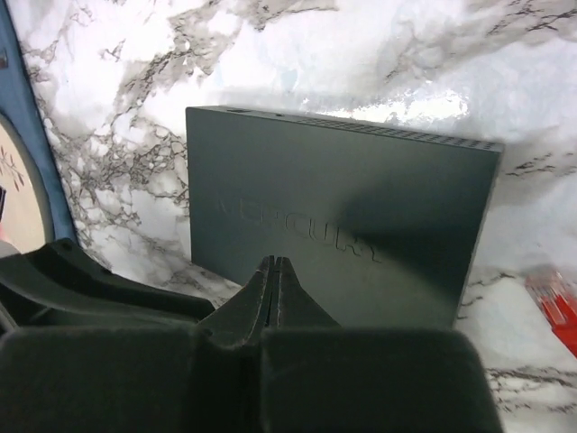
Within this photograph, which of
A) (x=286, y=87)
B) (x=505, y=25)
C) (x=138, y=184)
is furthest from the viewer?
(x=138, y=184)

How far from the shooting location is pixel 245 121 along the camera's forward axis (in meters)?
0.176

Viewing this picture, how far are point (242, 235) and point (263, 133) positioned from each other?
0.059 m

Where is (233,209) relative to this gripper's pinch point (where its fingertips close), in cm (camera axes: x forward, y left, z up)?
(4.9, 2.6, 2.4)

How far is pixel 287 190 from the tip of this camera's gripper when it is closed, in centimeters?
4.2

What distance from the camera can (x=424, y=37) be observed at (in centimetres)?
14.4

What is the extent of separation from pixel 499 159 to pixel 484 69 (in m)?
0.040

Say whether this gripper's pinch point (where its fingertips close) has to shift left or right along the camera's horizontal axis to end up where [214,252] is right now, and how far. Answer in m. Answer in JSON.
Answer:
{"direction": "left", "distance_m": 0.041}

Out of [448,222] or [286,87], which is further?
[286,87]

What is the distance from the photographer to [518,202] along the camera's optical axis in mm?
142

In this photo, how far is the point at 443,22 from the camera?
13.9 cm

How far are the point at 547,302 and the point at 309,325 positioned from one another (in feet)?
0.376

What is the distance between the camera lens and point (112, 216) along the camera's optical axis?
0.325m

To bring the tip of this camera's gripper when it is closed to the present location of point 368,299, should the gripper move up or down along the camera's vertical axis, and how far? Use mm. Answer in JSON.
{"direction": "down", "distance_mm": 18}

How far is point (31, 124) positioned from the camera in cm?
34.7

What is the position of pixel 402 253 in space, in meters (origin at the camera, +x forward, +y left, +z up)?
(0.148, -0.047, -0.015)

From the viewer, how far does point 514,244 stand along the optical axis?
0.481ft

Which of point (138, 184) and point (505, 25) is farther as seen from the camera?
point (138, 184)

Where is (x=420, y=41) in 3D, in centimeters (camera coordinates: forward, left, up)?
(14.6, -5.4, 7.3)

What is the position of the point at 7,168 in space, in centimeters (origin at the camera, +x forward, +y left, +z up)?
(40.4, 32.8, 5.8)

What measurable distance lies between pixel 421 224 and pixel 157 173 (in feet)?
0.669

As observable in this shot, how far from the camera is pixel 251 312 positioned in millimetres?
87

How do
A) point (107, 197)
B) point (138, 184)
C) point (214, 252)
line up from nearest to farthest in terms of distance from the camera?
point (214, 252), point (138, 184), point (107, 197)

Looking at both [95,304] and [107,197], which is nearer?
[95,304]

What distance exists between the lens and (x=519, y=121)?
0.134 m

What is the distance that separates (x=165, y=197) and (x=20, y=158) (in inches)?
8.46

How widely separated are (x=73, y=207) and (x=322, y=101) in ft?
1.017
